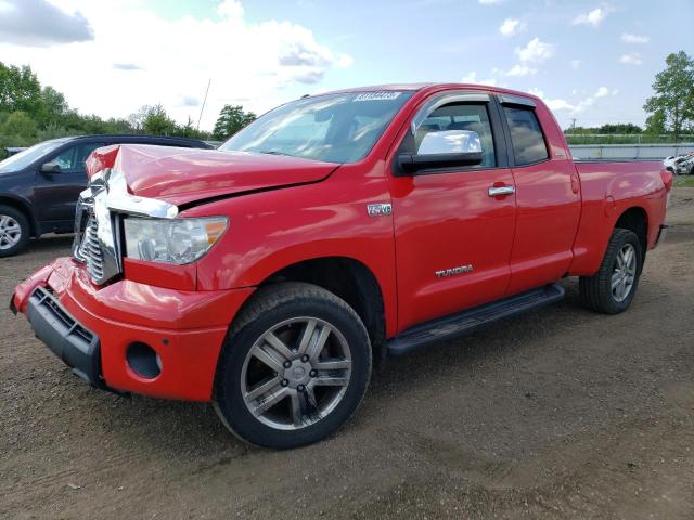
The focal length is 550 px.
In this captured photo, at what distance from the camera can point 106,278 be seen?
2.60 metres

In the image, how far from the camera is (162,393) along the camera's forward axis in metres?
2.45

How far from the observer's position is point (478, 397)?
3.38 metres

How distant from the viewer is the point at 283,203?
2.62 metres

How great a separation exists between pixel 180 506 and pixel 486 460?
143 cm

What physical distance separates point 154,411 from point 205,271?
1.21m

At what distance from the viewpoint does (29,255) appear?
785cm

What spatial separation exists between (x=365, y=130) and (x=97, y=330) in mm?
1835

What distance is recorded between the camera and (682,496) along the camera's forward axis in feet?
7.89

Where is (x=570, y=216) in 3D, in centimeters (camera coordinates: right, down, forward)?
(172, -34, 423)

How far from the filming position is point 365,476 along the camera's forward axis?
101 inches

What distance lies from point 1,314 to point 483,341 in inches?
163

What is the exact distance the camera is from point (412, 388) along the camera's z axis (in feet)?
11.5

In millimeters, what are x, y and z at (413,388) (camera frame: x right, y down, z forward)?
(423, 815, 3492)

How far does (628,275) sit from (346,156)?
3.39m

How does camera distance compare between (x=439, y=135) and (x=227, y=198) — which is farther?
(x=439, y=135)

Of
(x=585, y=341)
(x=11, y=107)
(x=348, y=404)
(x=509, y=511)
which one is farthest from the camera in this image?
(x=11, y=107)

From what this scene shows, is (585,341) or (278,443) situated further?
(585,341)

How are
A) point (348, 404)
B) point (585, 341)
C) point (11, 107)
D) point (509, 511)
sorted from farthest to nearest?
point (11, 107), point (585, 341), point (348, 404), point (509, 511)

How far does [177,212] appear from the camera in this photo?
239 cm

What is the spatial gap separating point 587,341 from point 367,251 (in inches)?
94.7

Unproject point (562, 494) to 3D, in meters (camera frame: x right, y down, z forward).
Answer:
(0.95, 1.03, 2.42)

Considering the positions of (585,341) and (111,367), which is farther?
(585,341)
